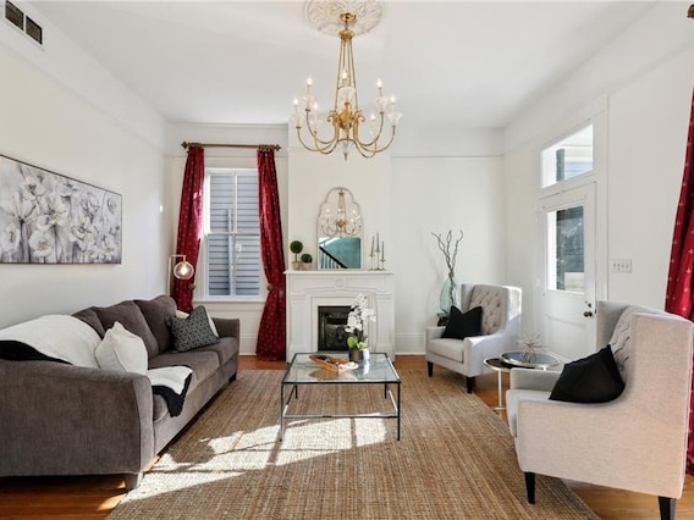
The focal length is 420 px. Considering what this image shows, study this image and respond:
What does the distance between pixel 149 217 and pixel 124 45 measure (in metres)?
2.02

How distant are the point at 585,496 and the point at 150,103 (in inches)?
211

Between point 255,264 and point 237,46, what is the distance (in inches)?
117

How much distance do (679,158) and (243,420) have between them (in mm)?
3622

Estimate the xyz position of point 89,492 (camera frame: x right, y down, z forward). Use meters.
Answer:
(-1.42, 1.28, 2.32)

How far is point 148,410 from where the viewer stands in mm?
2339

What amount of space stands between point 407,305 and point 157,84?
396 cm

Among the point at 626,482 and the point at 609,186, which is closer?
the point at 626,482

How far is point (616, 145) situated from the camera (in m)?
3.46

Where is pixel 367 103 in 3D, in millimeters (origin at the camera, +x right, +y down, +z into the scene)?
(226, -1767, 4767)

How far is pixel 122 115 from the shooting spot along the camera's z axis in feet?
14.2

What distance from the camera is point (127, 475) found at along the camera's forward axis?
2.33 metres

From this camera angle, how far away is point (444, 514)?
2102mm

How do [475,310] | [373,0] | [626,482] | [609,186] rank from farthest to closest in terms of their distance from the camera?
[475,310] > [609,186] > [373,0] > [626,482]

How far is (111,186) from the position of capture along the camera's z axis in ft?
13.6

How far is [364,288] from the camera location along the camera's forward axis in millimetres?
5275

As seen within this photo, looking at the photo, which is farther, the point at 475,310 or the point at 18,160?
the point at 475,310

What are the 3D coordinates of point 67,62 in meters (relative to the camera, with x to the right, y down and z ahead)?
(-2.26, -1.60, 3.41)

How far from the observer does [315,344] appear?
17.2 feet

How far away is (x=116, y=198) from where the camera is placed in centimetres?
417

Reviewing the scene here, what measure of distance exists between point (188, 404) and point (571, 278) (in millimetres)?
3706

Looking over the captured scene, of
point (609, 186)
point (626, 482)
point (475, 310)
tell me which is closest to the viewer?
point (626, 482)

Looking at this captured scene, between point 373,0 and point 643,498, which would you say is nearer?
point 643,498
